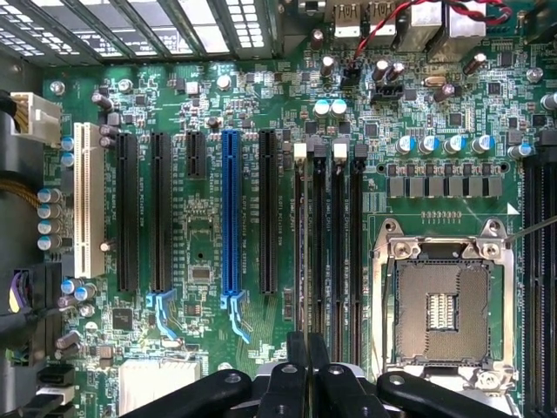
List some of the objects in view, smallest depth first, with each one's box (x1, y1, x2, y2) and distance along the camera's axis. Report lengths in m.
cylindrical capacitor: [433, 84, 455, 103]; 0.179 m
cylindrical capacitor: [385, 63, 405, 82]; 0.180 m
cylindrical capacitor: [471, 135, 494, 153]; 0.180 m
cylindrical capacitor: [463, 53, 487, 76]; 0.180 m
cylindrical capacitor: [320, 55, 334, 77]; 0.181 m
cylindrical capacitor: [443, 135, 466, 154]; 0.181 m
cylindrical capacitor: [507, 144, 534, 160]; 0.182 m
cylindrical capacitor: [418, 135, 439, 154]; 0.182 m
cylindrical capacitor: [395, 135, 415, 155]; 0.183 m
cylindrical capacitor: [330, 99, 347, 118]; 0.184 m
cylindrical capacitor: [313, 99, 330, 118]; 0.185 m
white expansion slot: [74, 123, 105, 279]; 0.187 m
black expansion slot: [258, 129, 278, 294]; 0.188 m
cylindrical capacitor: [91, 92, 113, 111]; 0.191 m
black expansion slot: [116, 133, 138, 292]; 0.193 m
black expansion slot: [150, 133, 172, 293]; 0.193 m
cylindrical capacitor: [74, 283, 97, 302]; 0.195 m
cylindrical capacitor: [37, 219, 62, 235]; 0.195 m
cylindrical capacitor: [37, 234, 62, 251]; 0.198 m
cylindrical capacitor: [56, 330, 81, 350]; 0.198 m

